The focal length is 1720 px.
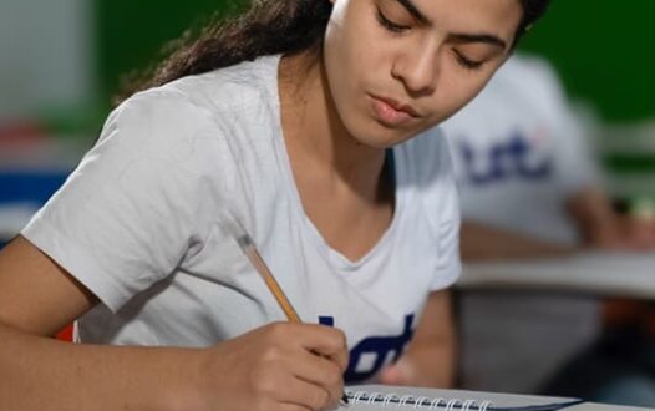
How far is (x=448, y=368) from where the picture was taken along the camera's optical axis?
209 cm

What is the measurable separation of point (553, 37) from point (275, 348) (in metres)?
4.04

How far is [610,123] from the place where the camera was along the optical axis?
5.36 m

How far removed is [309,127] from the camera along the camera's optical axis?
178cm

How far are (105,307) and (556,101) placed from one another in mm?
1853

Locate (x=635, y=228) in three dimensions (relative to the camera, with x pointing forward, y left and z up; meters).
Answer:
(3.28, -0.59, -0.04)

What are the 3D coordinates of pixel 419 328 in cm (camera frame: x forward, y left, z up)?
(204, -11, -15)

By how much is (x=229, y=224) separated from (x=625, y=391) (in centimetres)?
77

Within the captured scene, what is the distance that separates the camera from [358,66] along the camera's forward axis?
162cm

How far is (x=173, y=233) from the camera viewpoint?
1.63m

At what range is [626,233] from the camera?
3307 mm

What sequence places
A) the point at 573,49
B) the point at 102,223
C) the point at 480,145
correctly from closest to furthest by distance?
the point at 102,223 < the point at 480,145 < the point at 573,49

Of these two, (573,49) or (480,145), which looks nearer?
(480,145)

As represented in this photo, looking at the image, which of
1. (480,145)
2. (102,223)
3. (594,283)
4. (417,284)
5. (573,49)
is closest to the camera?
(102,223)

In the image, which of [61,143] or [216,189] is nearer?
[216,189]

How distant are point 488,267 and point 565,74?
2.78 m

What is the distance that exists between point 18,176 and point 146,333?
2.55 metres

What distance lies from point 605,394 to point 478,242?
67 cm

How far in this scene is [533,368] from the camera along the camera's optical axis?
2836 millimetres

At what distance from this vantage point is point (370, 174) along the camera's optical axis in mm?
1843

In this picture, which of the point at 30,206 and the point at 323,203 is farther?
the point at 30,206

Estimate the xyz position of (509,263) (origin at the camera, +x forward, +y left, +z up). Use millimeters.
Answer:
(2728, -290, -92)

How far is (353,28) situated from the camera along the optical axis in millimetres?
1626
